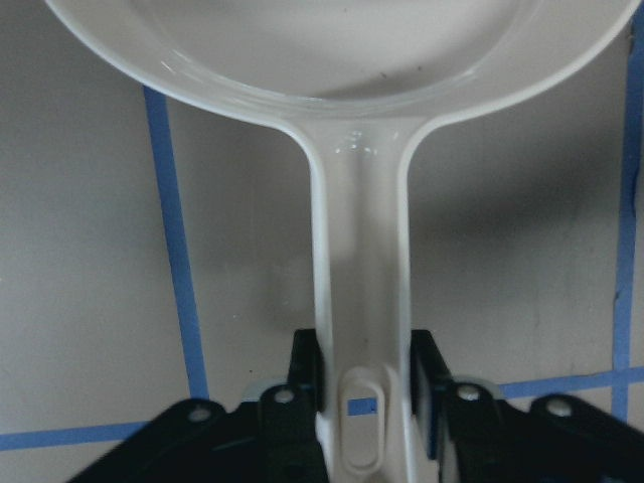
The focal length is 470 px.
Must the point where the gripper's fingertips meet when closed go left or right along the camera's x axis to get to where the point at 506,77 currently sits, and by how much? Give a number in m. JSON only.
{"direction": "right", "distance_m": 0.054}

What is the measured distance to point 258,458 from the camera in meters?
0.08

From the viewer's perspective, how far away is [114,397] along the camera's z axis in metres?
0.26

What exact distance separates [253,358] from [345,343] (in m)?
0.12

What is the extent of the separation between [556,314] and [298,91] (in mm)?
186

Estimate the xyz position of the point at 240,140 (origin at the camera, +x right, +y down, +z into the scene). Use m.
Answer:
(-0.044, -0.050, 0.234)

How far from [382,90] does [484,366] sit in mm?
163

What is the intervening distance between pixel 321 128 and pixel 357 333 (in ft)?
0.22

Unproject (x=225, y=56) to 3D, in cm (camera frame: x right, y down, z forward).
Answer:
(-4.3, -7.7, 19.6)

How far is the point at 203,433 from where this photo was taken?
0.10 m

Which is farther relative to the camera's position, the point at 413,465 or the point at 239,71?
the point at 239,71

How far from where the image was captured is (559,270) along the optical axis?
25.7cm

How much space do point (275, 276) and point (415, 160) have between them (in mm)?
94

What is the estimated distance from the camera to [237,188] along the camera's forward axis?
0.782 feet

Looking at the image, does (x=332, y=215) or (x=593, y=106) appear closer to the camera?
(x=332, y=215)

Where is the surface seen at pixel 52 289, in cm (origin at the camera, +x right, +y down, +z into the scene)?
(-14.4, 2.5, 24.3)

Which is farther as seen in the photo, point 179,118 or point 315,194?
point 179,118

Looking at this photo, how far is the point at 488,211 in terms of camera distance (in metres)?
0.25

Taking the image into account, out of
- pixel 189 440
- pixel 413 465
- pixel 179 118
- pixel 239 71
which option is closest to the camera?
pixel 189 440

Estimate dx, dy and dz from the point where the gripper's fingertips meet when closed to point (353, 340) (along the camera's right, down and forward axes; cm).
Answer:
(-0.4, -0.6, -0.7)

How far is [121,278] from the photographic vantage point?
0.24m

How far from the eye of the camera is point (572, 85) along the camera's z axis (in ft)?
0.78

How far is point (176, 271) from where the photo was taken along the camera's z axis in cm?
24.5

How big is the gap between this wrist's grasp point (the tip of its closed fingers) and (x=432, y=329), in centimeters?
11.1

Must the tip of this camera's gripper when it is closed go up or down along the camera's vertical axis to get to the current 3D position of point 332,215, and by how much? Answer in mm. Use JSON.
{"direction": "up", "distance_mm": 46}

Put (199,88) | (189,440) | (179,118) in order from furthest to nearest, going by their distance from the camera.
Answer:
(179,118)
(199,88)
(189,440)

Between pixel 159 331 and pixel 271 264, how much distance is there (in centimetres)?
7.0
